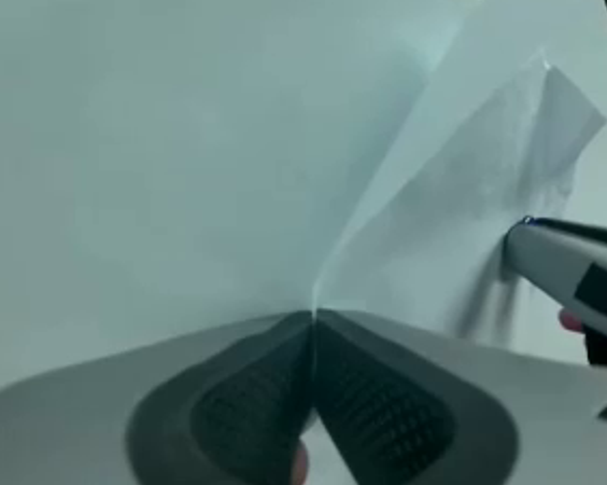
For this image, determine the depth of the paper seen at (481,167). Report lengths in cm. No need to be exact. Answer: About 15 cm.
Guess how far the spot at pixel (162,63) is from the lens. Report lengths in cm. No need to be exact. Answer: About 7 cm.
Where along the depth axis is the spot at pixel (7,111), counting from the camera in cm? No need to be exact. Answer: About 6 cm.
Distance of the spot at pixel (231,141) from the lens in cm? No need to be exact. Answer: About 9 cm.
